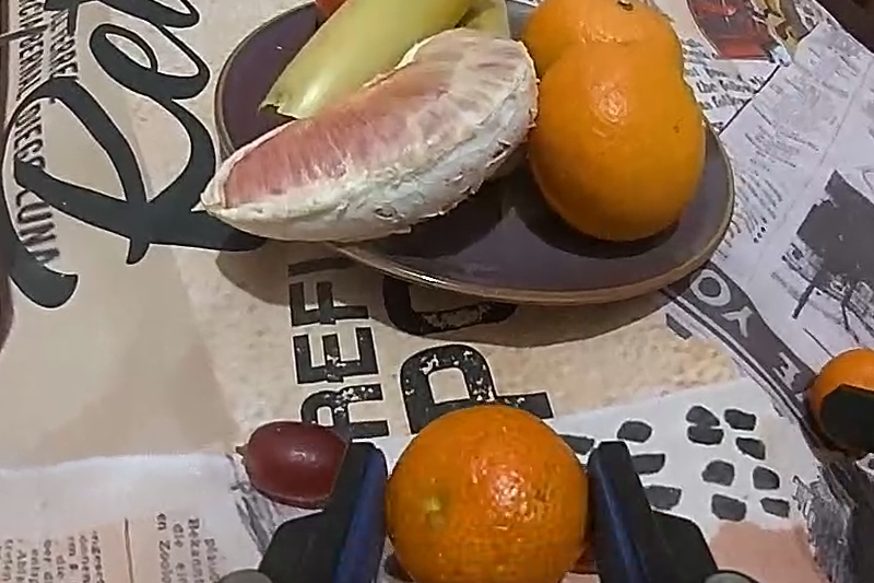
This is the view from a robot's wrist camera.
Which is nearer to us in this shot, the small orange at (486,496) or the dark round plate?
The small orange.

Determine whether the small orange at (486,496) is wider than 2 centimetres.
Yes.

